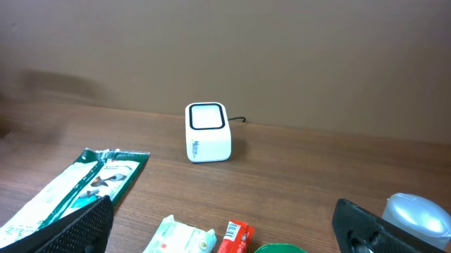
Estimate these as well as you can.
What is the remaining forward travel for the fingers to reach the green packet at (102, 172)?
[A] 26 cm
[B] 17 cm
A
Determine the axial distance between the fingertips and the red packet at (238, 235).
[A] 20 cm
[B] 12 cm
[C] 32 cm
B
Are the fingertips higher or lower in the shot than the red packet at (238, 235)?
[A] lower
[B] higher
B
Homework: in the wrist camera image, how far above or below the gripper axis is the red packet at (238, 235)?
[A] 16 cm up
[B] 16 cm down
B
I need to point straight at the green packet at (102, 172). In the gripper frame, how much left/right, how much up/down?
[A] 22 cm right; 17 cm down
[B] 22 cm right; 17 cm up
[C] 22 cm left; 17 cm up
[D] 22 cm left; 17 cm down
D
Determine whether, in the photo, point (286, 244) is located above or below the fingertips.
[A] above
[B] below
B
